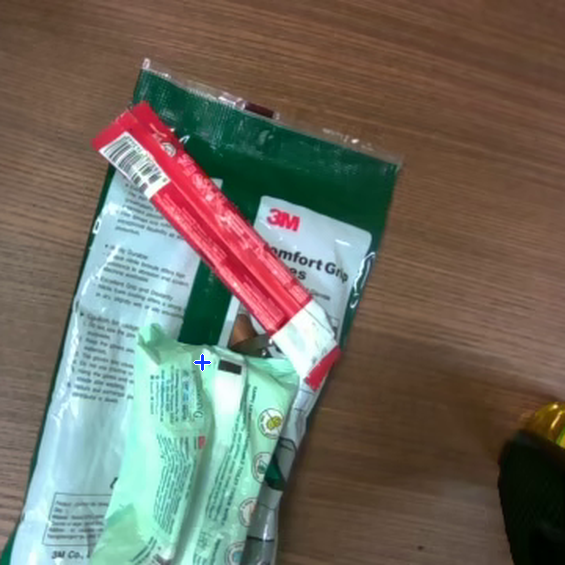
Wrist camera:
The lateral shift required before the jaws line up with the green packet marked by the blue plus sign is 1.4 centimetres to the left.
